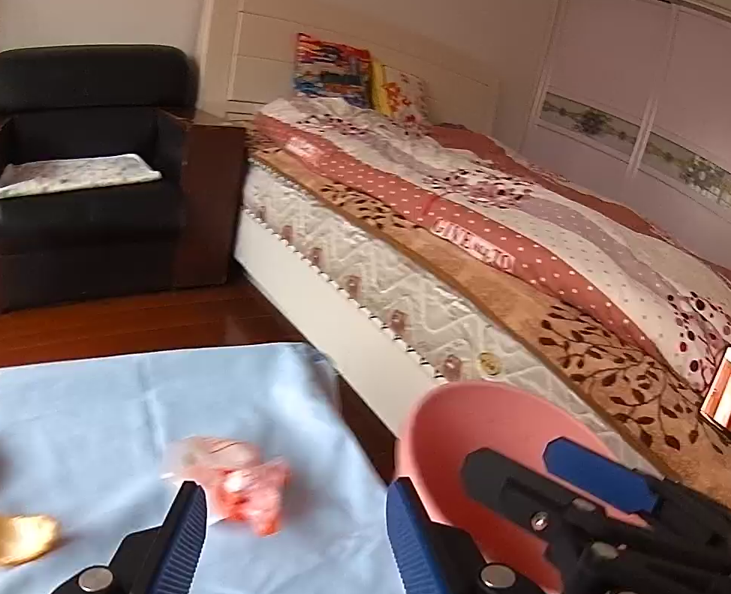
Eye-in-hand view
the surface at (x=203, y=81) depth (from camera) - 164.8 cm.
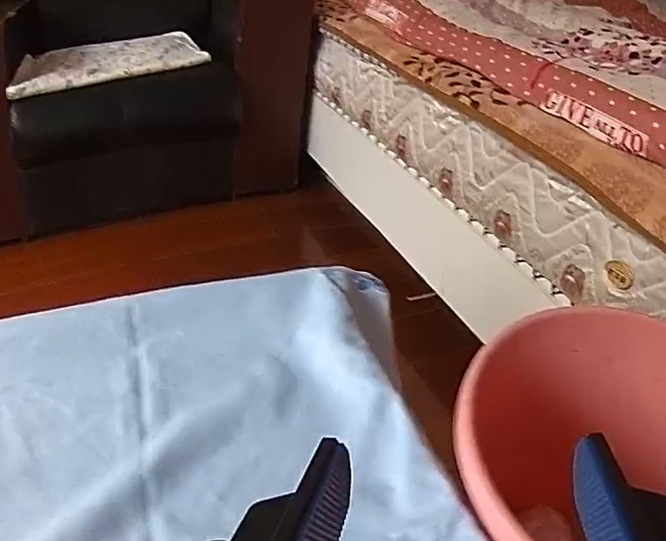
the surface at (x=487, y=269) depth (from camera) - 88.2 cm.
